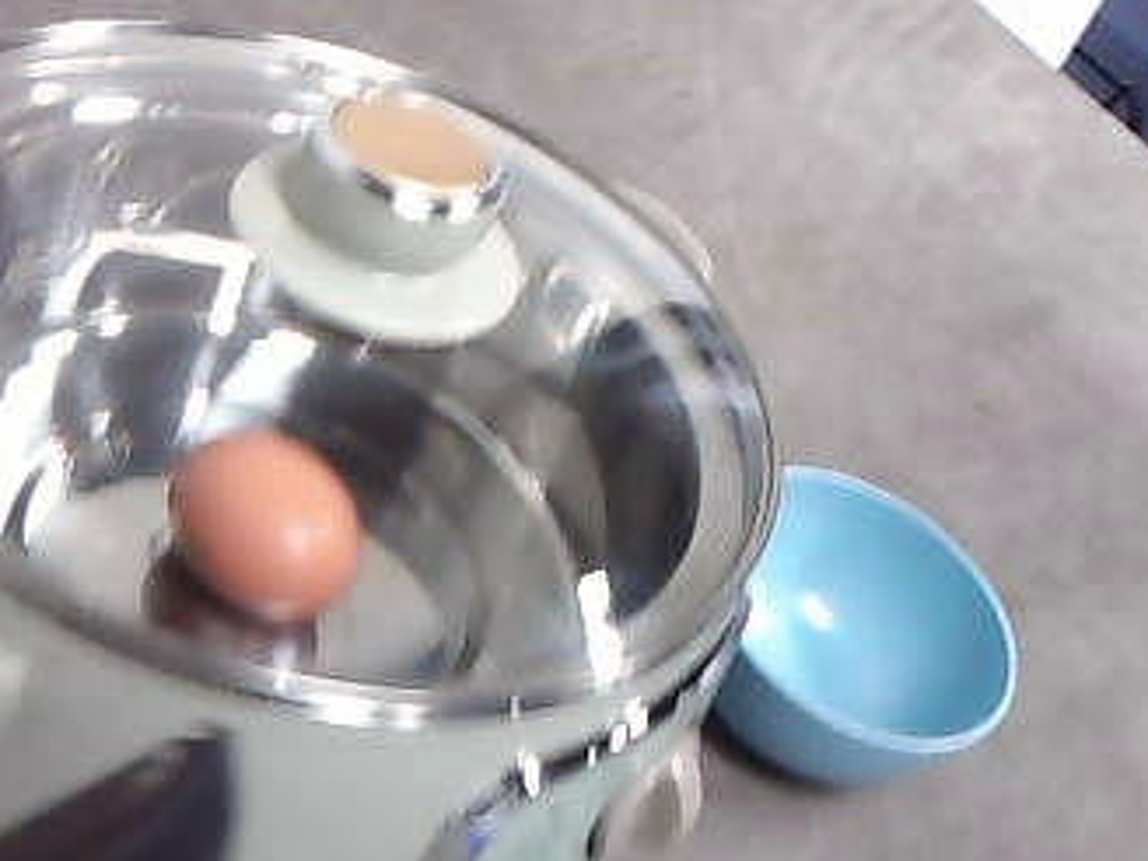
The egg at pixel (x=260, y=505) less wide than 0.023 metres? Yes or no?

No

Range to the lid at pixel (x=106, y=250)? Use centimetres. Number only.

43.7

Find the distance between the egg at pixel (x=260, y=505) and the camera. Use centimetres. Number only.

40.9

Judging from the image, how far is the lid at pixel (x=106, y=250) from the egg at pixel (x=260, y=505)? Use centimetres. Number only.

9.0

